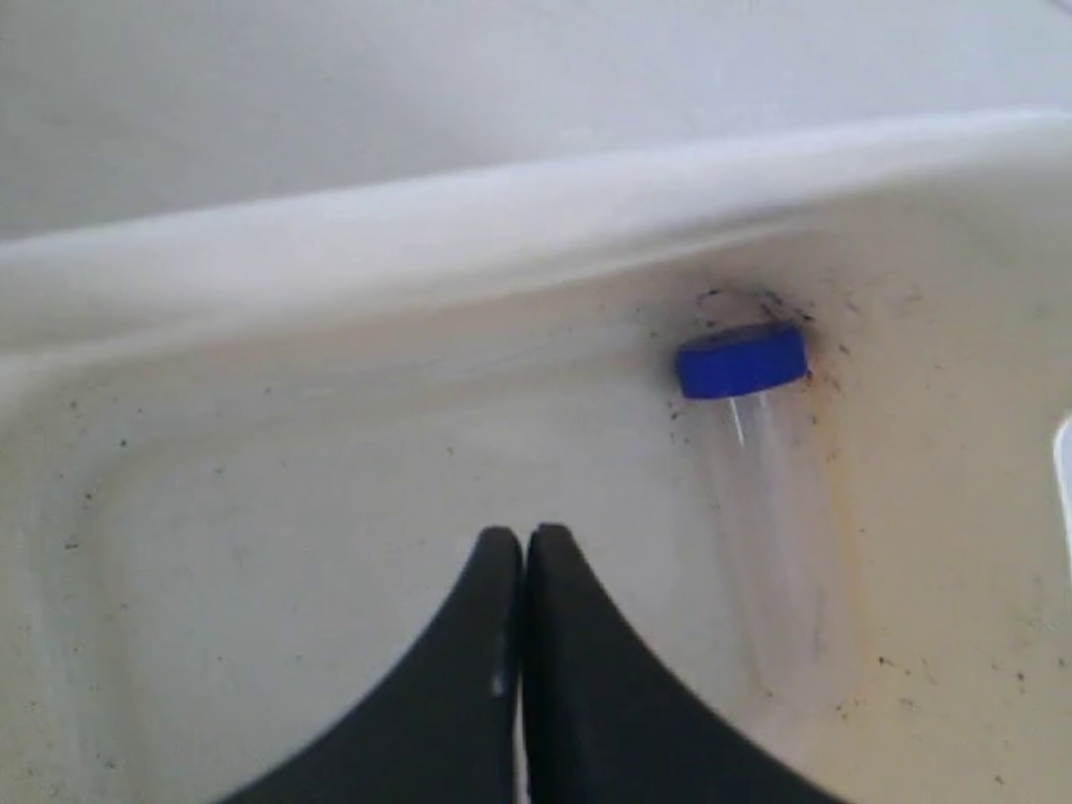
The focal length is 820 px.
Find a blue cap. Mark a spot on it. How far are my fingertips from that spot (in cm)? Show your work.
Where the fingertips would meet: at (529, 584), depth ≈ 12.0 cm
Blue cap: at (754, 359), depth ≈ 23.2 cm
Forward = object depth - fingertip depth = 23.2 - 12.0 = 11.2 cm
Right of the fingertips ≈ 6.3 cm
Down from the fingertips ≈ -3.4 cm
Distance = √(forward² + right² + down²) = √(11.2² + 6.3² + (-3.4)²) = 13.3 cm
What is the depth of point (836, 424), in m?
0.243
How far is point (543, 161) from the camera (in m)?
0.228
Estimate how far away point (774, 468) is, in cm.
24.1
